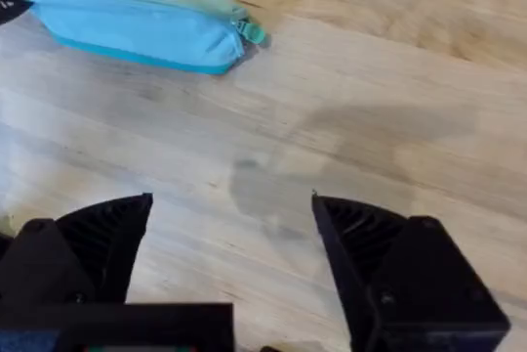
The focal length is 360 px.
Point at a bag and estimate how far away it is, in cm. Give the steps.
Location: (141, 31)
Opposite edges: (55, 37), (266, 37)
Size in the image = 266 - 55 = 211 px
Physical size ≈ 23.1 cm
Depth = focal length × physical size / size in the image = 360 × 23.1 / 211 = 39.4 cm
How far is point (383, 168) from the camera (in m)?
0.391
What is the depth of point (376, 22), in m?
0.376
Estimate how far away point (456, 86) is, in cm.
36.7
